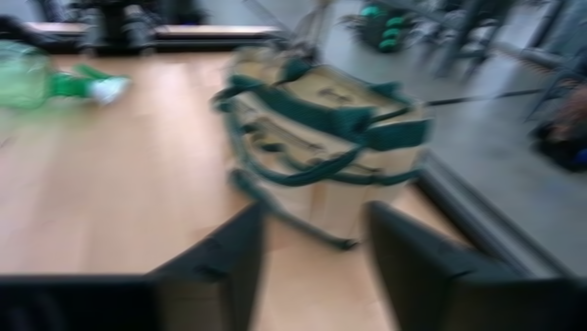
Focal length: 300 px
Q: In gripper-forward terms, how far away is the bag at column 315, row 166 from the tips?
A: 0.137 metres
